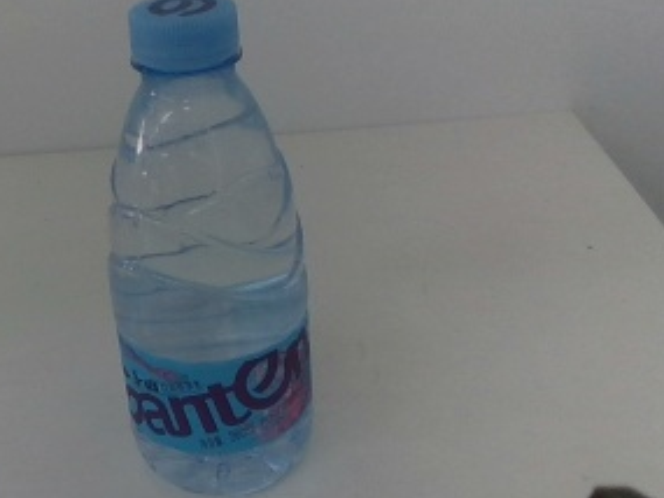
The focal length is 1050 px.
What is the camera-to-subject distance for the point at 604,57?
0.657 m

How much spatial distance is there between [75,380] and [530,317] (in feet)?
0.637

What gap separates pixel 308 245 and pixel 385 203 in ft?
0.200

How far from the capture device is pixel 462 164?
1.982 ft

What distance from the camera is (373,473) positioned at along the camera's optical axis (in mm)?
374

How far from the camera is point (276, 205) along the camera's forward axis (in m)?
0.327

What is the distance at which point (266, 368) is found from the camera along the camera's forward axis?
33.6cm

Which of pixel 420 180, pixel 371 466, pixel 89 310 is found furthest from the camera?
pixel 420 180

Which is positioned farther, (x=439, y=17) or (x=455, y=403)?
(x=439, y=17)

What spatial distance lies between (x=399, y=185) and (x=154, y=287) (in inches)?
11.13

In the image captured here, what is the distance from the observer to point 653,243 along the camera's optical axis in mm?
523

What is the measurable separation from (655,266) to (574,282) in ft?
0.133

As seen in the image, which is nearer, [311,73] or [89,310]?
[89,310]

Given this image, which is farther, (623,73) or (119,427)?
(623,73)

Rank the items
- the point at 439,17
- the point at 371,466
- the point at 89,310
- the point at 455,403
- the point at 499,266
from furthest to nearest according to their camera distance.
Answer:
the point at 439,17 > the point at 499,266 > the point at 89,310 > the point at 455,403 > the point at 371,466

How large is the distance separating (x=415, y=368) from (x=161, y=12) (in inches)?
7.55

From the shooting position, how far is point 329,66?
0.633 metres

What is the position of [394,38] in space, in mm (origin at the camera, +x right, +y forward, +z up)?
(36, 631, 123)

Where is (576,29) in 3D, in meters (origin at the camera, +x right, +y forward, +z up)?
(0.140, 0.646, 0.127)

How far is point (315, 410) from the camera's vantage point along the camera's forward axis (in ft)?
1.329

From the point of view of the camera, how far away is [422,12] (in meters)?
0.627

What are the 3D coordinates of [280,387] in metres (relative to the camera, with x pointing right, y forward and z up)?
(-0.017, 0.344, -0.045)

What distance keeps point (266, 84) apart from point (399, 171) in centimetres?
10.0
